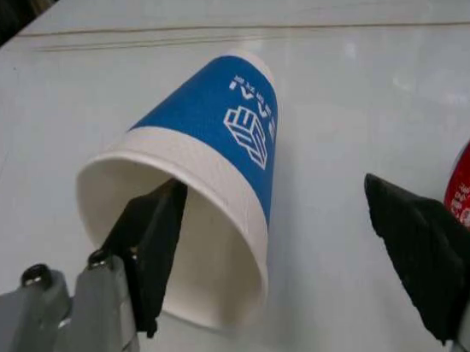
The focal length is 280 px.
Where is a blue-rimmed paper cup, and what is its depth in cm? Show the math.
Pixel: (208, 137)
Endpoints: (77, 180), (270, 192)
Apparent span = √((270 - 77)² + (192 - 180)²) = 193 px
Physical span ≈ 8.0 cm
Depth = focal length × physical span / apparent span = 280 × 8.0 / 193 = 11.6 cm
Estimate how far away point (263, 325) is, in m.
0.14
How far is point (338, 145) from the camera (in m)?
0.21
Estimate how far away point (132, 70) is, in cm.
28.4
